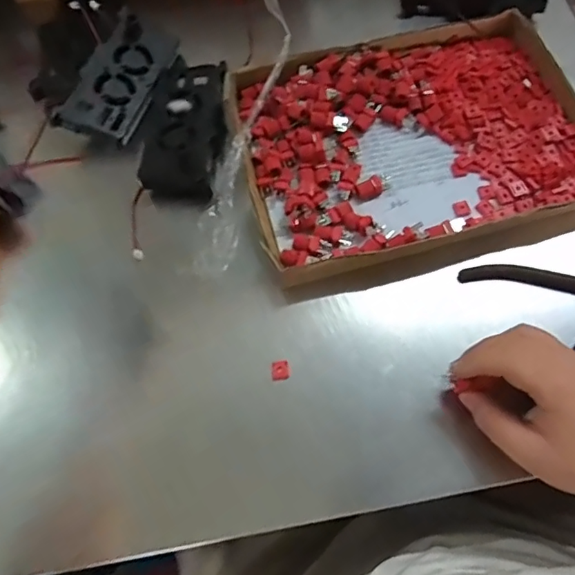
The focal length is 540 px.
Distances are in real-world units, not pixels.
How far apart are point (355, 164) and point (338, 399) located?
0.272m

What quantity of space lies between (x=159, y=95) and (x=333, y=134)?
0.183m

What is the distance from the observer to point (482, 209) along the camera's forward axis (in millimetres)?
469

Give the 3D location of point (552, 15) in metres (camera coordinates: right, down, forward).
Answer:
(0.291, -0.298, 0.555)

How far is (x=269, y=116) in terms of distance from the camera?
20.45 inches

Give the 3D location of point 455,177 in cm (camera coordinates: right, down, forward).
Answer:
(15.7, -10.3, 48.7)

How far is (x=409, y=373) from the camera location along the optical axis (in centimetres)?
60.1

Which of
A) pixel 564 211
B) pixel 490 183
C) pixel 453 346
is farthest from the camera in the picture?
pixel 453 346

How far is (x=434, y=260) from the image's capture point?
0.436 m

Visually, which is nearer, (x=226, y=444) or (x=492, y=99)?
(x=492, y=99)

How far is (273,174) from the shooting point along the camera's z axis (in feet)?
1.609

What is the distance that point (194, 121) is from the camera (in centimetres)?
55.1

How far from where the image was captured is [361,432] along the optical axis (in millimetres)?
613

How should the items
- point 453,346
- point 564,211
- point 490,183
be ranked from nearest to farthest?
point 564,211 → point 490,183 → point 453,346

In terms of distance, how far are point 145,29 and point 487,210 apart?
1.284 feet

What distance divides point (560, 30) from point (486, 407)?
1.446 feet

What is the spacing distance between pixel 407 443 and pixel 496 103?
1.207 feet

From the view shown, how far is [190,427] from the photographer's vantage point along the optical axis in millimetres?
617

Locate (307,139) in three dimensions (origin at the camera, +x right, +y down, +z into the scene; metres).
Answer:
(0.019, -0.136, 0.494)

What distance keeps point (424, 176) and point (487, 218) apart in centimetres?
6.9

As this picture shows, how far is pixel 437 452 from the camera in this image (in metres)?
0.583

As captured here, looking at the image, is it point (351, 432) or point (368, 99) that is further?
point (351, 432)

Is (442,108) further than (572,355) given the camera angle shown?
Yes
